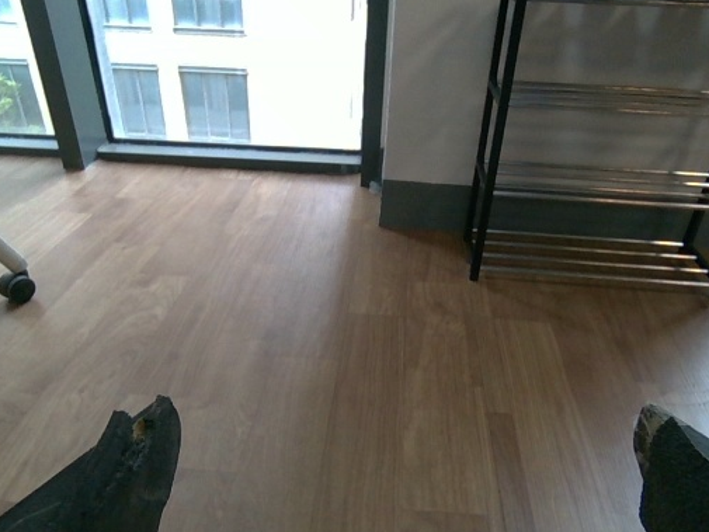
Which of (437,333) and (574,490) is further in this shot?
(437,333)

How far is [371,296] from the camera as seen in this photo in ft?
3.504

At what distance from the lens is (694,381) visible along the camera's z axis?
2.870 ft

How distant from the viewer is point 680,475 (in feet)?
0.273

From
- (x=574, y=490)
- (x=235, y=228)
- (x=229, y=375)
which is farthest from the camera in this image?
(x=235, y=228)

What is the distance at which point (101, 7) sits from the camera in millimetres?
1635

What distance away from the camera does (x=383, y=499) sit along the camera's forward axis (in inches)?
26.50

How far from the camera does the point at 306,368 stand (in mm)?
881

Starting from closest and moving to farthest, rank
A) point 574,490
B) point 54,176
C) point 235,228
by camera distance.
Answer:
1. point 574,490
2. point 235,228
3. point 54,176

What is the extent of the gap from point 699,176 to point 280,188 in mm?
990

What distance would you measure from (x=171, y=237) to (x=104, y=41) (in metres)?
0.793

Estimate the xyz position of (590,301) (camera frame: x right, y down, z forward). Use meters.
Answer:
(0.449, 0.067, 1.065)

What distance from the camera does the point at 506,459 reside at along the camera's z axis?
2.390 feet

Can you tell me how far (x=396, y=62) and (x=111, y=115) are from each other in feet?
3.278

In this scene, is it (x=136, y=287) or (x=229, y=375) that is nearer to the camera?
(x=229, y=375)

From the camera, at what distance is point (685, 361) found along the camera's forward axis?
915 millimetres

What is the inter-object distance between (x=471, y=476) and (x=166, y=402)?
2.246 ft

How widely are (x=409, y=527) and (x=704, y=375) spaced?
569mm

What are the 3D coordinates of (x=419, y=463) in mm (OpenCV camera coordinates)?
(85, 260, 721)

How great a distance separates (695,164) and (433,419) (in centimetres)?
82.7

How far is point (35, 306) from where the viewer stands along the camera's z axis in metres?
1.022

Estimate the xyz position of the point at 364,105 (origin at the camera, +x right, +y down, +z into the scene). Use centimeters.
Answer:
(2.5, -41.5, 148.6)

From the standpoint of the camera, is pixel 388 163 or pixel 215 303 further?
pixel 388 163
